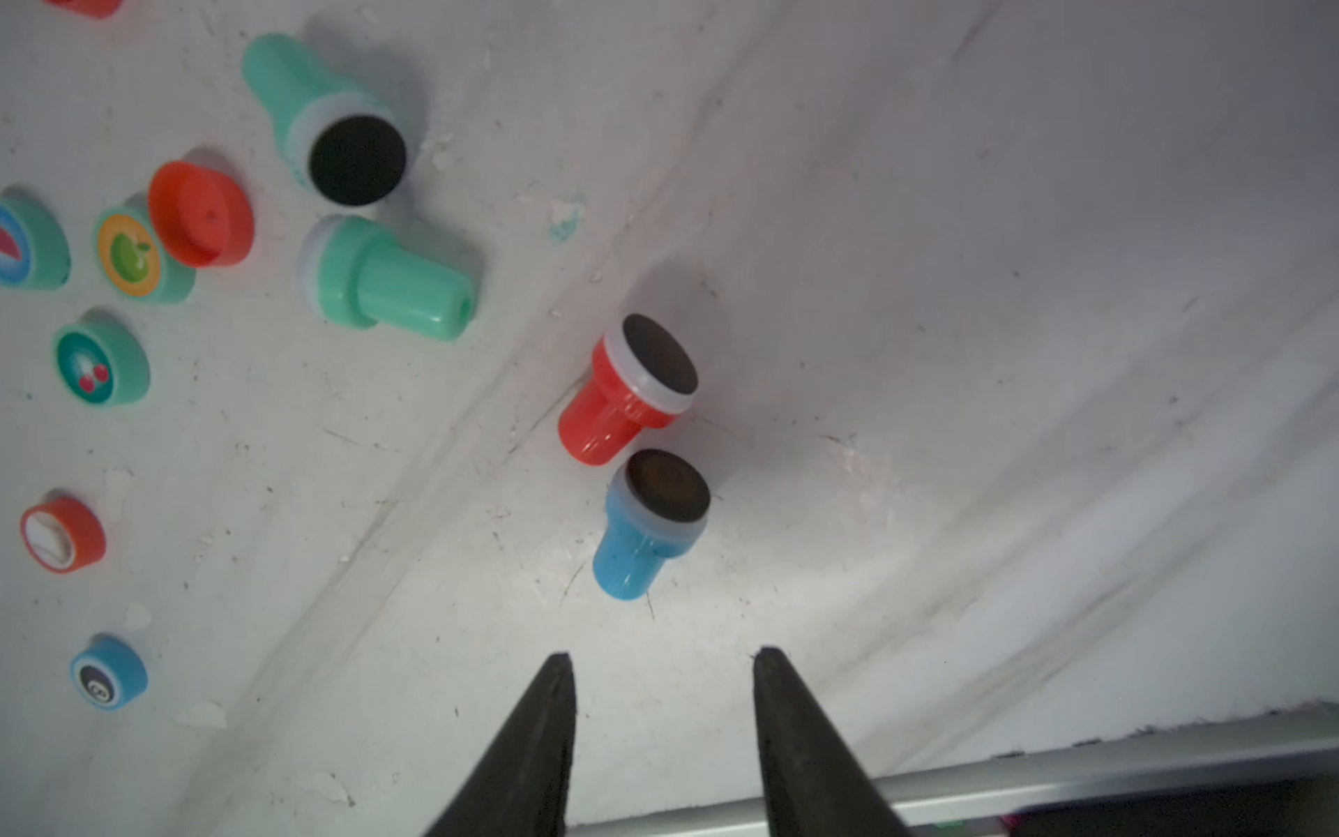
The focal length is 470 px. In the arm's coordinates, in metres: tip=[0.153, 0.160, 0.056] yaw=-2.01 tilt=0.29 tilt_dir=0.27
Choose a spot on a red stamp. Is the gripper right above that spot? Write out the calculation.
Red stamp: pixel (630, 390)
Where the gripper would land: (694, 552)
Offset right in the image ≈ -0.012 m
Offset up in the image ≈ 0.051 m
Image right, in the arm's axes = (cos(yaw), sin(yaw)) = (cos(-2.01), sin(-2.01)) = (-0.425, -0.905)
Image up, in the arm's axes = (-sin(yaw), cos(yaw)) = (0.905, -0.425)
Move = offset right * image right + offset up * image up = -0.012 * (-0.425, -0.905) + 0.051 * (0.905, -0.425) = (0.051, -0.011) m
Goal = tip + move = (0.153, 0.160) + (0.051, -0.011) = (0.204, 0.149) m
Length of the move = sqrt(0.051^2 + (-0.011)^2) = 0.052 m
Lined up (within 0.02 m)? 0.052 >= 0.02, so no
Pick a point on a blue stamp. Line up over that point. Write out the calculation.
Blue stamp: pixel (648, 523)
Where the gripper would land: (694, 552)
Offset right in the image ≈ -0.008 m
Offset up in the image ≈ 0.022 m
Image right, in the arm's axes = (cos(yaw), sin(yaw)) = (cos(-2.01), sin(-2.01)) = (-0.425, -0.905)
Image up, in the arm's axes = (-sin(yaw), cos(yaw)) = (0.905, -0.425)
Move = offset right * image right + offset up * image up = -0.008 * (-0.425, -0.905) + 0.022 * (0.905, -0.425) = (0.023, -0.002) m
Goal = tip + move = (0.153, 0.160) + (0.023, -0.002) = (0.176, 0.158) m
Length of the move = sqrt(0.023^2 + (-0.002)^2) = 0.023 m
Already lined up (within 0.02 m)? 0.023 >= 0.02, so no
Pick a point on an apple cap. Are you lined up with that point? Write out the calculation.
Apple cap: pixel (135, 254)
Where the gripper would land: (694, 552)
Offset right in the image ≈ -0.167 m
Offset up in the image ≈ 0.080 m
Image right, in the arm's axes = (cos(yaw), sin(yaw)) = (cos(-2.01), sin(-2.01)) = (-0.425, -0.905)
Image up, in the arm's axes = (-sin(yaw), cos(yaw)) = (0.905, -0.425)
Move = offset right * image right + offset up * image up = -0.167 * (-0.425, -0.905) + 0.080 * (0.905, -0.425) = (0.143, 0.117) m
Goal = tip + move = (0.153, 0.160) + (0.143, 0.117) = (0.296, 0.277) m
Length of the move = sqrt(0.143^2 + 0.117^2) = 0.185 m
Lined up (within 0.02 m)? 0.185 >= 0.02, so no
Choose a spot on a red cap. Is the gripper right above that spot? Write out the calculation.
Red cap: pixel (201, 214)
Where the gripper would land: (694, 552)
Offset right in the image ≈ -0.149 m
Offset up in the image ≈ 0.090 m
Image right, in the arm's axes = (cos(yaw), sin(yaw)) = (cos(-2.01), sin(-2.01)) = (-0.425, -0.905)
Image up, in the arm's axes = (-sin(yaw), cos(yaw)) = (0.905, -0.425)
Move = offset right * image right + offset up * image up = -0.149 * (-0.425, -0.905) + 0.090 * (0.905, -0.425) = (0.145, 0.097) m
Goal = tip + move = (0.153, 0.160) + (0.145, 0.097) = (0.298, 0.257) m
Length of the move = sqrt(0.145^2 + 0.097^2) = 0.174 m
Lined up (within 0.02 m)? 0.174 >= 0.02, so no
